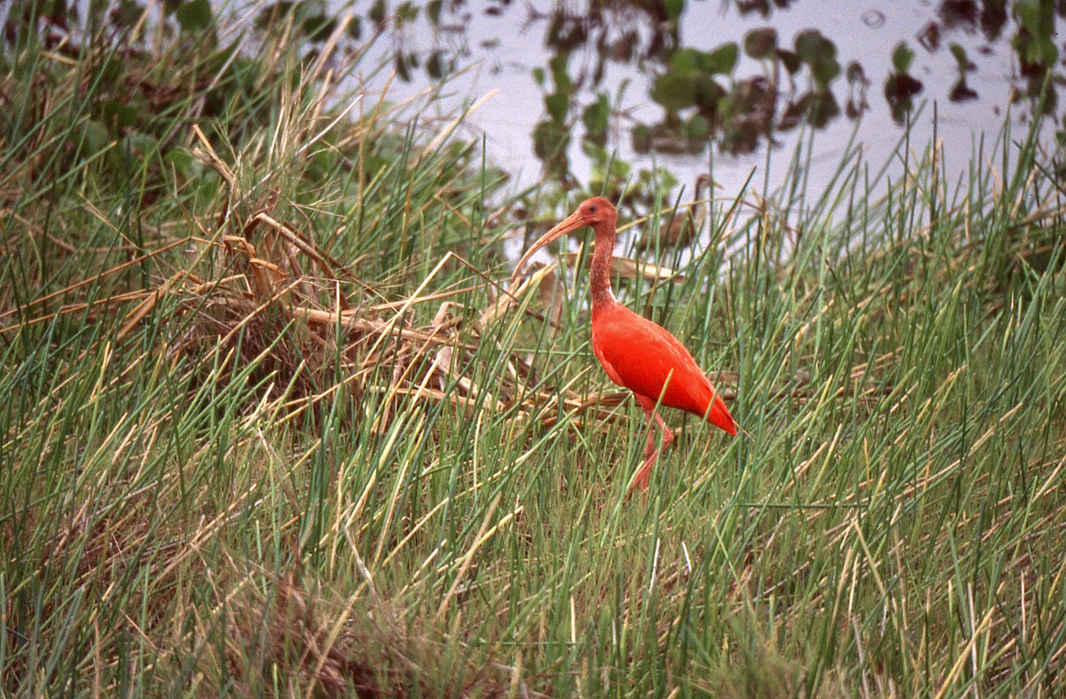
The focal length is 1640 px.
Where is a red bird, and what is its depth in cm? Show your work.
Pixel: (637, 342)
Edge pixels: (569, 216), (672, 442)
Size in pixels = sqrt((672 - 569)^2 + (442 - 216)^2) = 248 px
Real size: about 38.0 cm
Depth = focal length * real size / size in pixels = 1640 * 38.0 / 248 = 251.3 cm
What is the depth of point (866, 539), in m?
2.222
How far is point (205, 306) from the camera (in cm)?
272.8
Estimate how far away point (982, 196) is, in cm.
332.6
